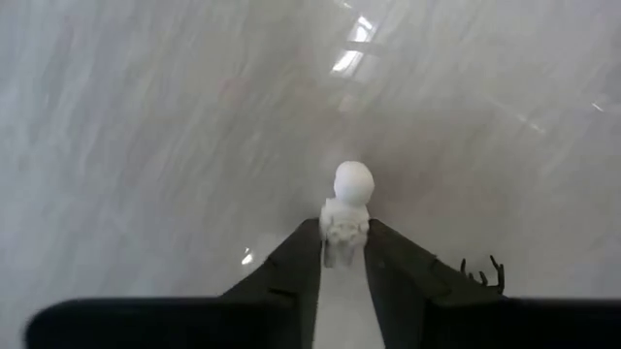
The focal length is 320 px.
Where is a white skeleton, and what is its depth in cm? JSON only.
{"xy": [343, 219], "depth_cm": 9.1}
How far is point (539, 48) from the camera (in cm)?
8.8
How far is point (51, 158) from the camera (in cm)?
8.5
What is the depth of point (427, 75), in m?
0.09
